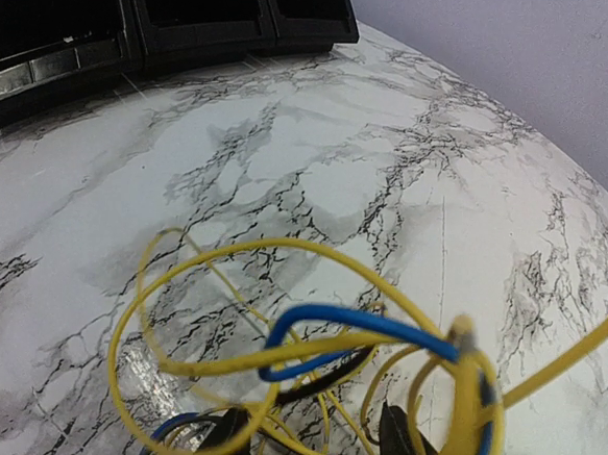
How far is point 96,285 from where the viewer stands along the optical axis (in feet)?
0.42

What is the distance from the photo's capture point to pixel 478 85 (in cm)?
49.3

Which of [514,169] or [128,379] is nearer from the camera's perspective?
[128,379]

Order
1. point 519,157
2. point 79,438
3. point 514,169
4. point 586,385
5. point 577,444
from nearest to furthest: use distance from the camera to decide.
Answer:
point 79,438 < point 577,444 < point 586,385 < point 514,169 < point 519,157

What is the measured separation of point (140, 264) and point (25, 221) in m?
0.07

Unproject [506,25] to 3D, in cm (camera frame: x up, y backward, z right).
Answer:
(31.7, -42.2, 31.0)

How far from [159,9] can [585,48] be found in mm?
568

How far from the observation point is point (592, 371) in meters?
0.15

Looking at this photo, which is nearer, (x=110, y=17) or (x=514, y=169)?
(x=110, y=17)

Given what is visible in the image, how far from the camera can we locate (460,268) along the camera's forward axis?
186 millimetres

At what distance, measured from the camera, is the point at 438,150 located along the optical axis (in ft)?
0.89

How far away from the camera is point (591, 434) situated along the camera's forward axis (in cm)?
12.5

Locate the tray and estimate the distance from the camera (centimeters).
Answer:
[179,26], 22.0 centimeters

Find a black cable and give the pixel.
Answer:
(329, 380)

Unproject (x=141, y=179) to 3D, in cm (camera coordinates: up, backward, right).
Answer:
(2.6, -17.3, -8.7)

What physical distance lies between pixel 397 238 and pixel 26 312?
7.27 inches

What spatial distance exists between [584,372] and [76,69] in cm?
36.9

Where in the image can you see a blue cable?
(358, 320)

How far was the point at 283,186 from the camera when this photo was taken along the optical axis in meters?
0.19

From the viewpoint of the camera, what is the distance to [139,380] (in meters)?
0.11
